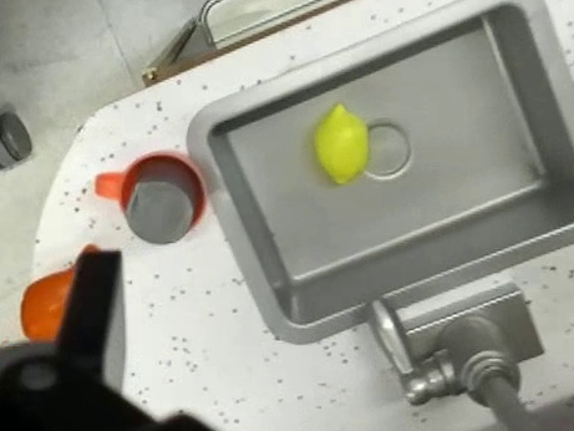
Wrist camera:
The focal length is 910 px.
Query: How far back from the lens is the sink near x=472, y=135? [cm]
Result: 67.1 centimeters
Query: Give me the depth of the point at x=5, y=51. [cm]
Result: 113.6 centimeters
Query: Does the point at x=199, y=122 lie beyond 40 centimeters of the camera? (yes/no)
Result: yes
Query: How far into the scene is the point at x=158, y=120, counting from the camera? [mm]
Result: 615 millimeters
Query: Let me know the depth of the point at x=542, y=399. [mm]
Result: 672 millimeters
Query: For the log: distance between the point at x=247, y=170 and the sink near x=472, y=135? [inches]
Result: 6.5 inches
